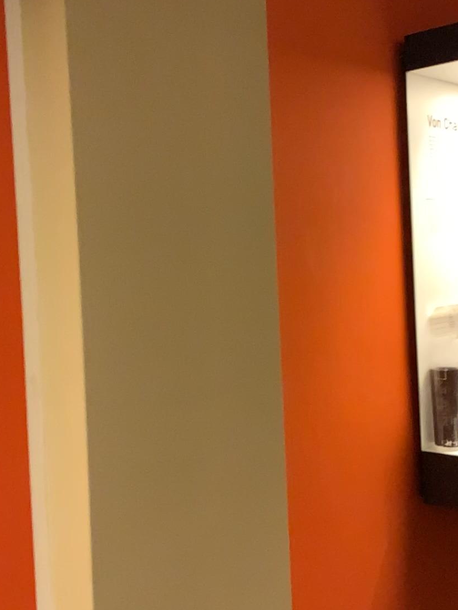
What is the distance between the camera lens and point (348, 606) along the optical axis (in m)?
2.29

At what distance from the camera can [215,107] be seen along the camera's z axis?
181 cm

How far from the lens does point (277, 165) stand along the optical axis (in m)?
2.11

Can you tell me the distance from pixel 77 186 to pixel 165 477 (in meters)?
0.57

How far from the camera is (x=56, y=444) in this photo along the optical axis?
1614 mm

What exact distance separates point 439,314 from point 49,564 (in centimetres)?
141

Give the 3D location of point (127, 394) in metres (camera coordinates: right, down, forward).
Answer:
(-0.18, 0.16, 1.63)

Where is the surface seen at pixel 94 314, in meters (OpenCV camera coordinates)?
(-0.24, 0.02, 1.58)

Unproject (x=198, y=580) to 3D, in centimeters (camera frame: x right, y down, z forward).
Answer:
(-6, 54, 177)

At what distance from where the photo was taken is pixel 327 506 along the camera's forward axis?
223 centimetres

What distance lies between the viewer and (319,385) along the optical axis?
7.27ft

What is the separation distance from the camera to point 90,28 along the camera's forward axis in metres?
1.57

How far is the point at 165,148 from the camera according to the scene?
1708mm

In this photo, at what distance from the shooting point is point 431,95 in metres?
2.56
